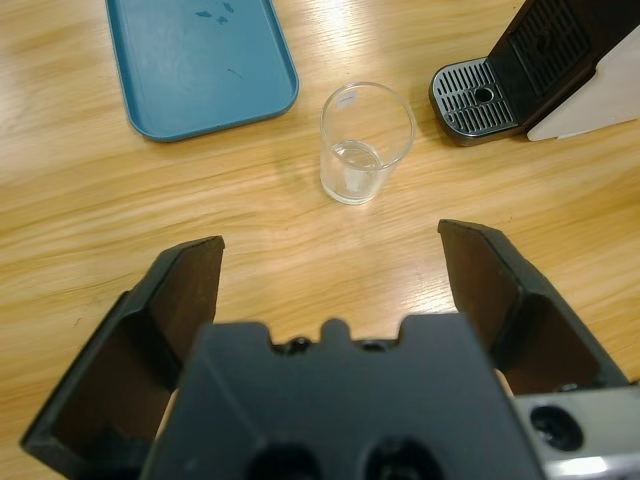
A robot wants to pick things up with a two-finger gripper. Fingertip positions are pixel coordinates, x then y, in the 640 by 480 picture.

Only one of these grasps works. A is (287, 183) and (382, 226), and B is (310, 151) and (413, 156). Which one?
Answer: B

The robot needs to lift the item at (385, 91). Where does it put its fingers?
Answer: [[311, 125], [412, 161]]

